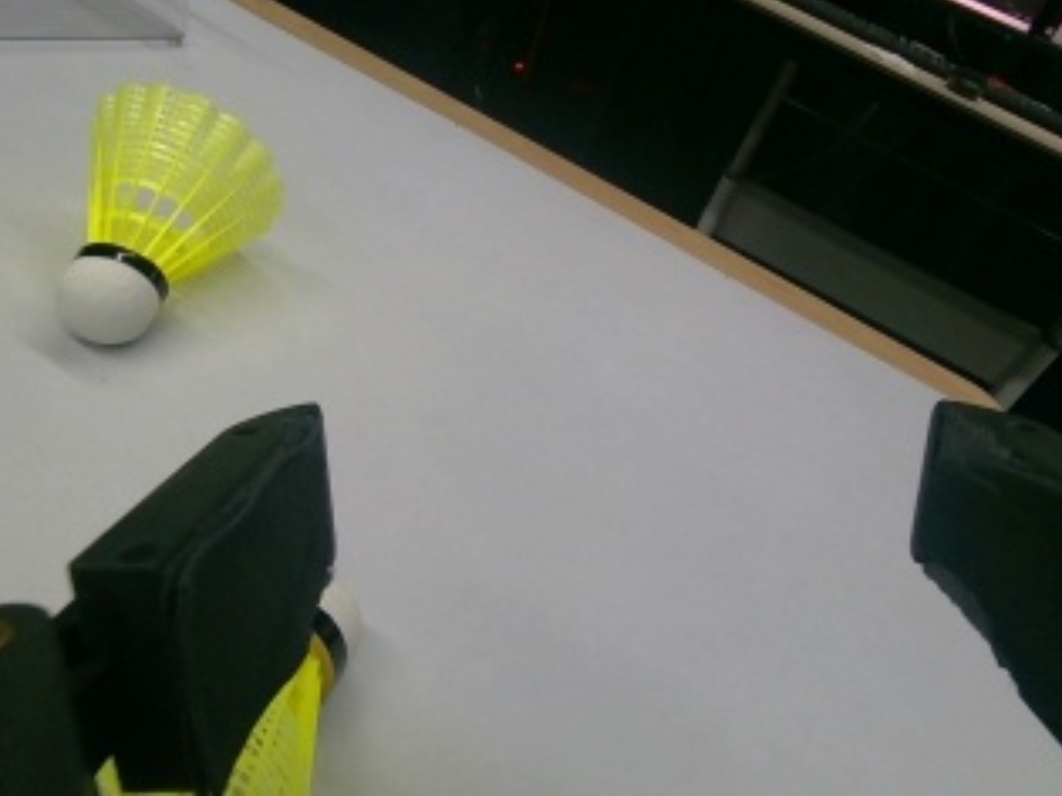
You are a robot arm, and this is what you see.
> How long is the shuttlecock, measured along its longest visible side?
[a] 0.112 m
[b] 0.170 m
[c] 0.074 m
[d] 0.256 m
[c] 0.074 m
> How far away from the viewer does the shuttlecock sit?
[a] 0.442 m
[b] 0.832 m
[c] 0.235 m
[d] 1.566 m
[c] 0.235 m
